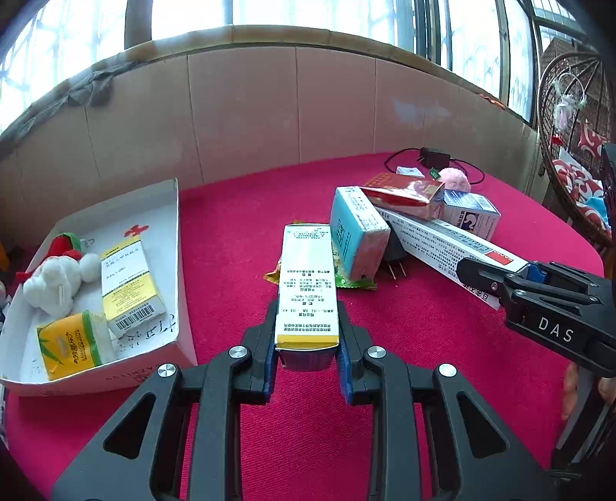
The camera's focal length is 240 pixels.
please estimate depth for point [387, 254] ~8.1 inches.
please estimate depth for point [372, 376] ~2.8 inches.
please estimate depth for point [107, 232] ~10.9 inches.
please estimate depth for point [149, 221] ~11.8 inches.
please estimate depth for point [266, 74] ~13.3 inches.
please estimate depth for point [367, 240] ~6.7 inches.
